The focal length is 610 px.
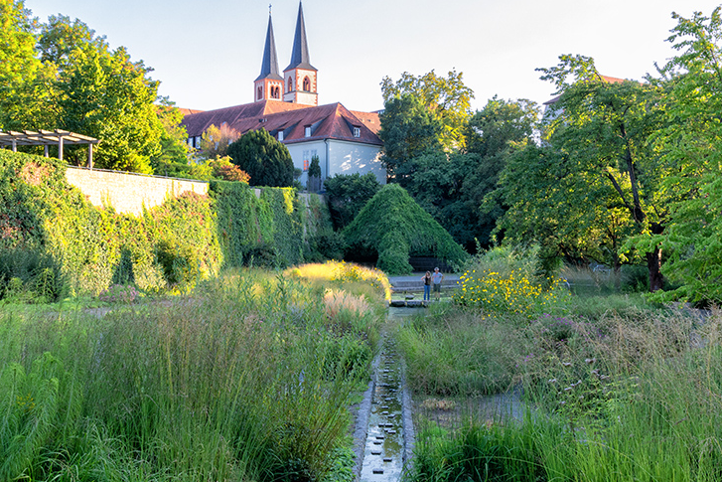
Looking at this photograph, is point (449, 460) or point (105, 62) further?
point (105, 62)

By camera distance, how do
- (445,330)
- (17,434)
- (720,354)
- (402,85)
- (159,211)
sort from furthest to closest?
(402,85)
(159,211)
(445,330)
(720,354)
(17,434)

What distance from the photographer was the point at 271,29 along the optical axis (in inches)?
2976

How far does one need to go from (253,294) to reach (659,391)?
383cm

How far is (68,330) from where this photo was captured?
13.3ft

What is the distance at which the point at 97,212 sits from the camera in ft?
52.2

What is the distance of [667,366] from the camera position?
3.62 metres

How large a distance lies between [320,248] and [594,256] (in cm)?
1383

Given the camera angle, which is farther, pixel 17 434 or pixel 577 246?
pixel 577 246

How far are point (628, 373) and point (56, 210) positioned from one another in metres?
13.9

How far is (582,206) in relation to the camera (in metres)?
15.7

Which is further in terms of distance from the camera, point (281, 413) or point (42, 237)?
point (42, 237)

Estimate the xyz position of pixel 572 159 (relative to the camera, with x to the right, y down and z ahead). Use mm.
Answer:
(5416, -2085, 15399)

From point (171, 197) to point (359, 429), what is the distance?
15879 millimetres

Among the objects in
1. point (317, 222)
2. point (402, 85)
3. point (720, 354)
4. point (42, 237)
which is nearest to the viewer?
point (720, 354)

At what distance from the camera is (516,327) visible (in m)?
8.25

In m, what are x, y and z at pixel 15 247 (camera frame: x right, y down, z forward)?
(-7.34, 0.14, 12.94)

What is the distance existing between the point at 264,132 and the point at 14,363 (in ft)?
109

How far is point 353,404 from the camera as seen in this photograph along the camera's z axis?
614cm

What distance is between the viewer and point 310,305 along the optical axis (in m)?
5.29

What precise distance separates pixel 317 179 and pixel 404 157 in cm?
616

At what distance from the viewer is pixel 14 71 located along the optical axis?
72.9 feet

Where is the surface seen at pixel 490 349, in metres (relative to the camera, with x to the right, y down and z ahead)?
(1.43, 1.19, 6.68)
